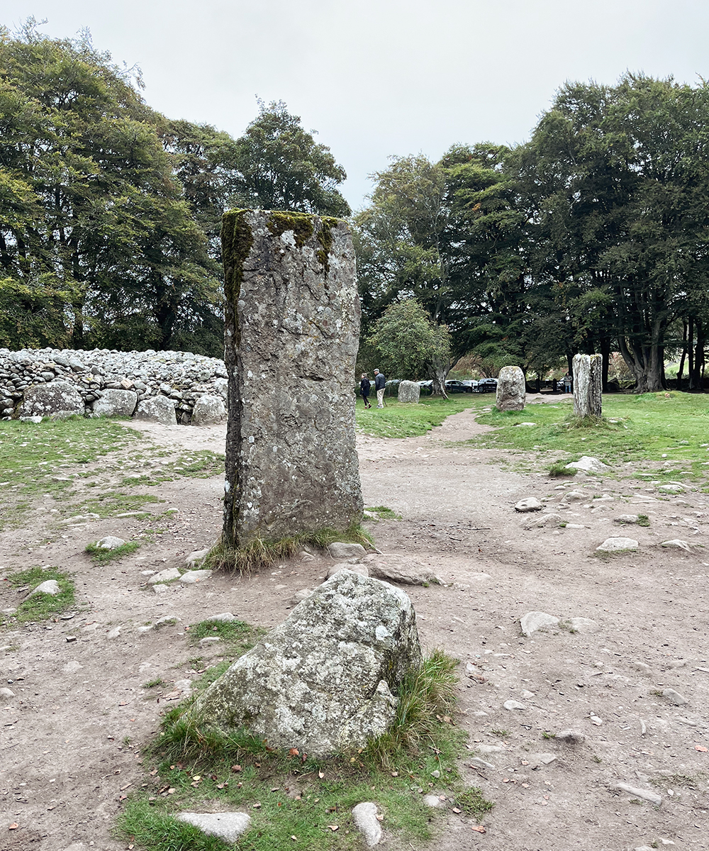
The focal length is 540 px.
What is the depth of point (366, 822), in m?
2.090
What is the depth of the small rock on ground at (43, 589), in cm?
465.2
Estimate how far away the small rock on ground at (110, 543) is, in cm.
572.3
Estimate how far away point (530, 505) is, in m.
7.223
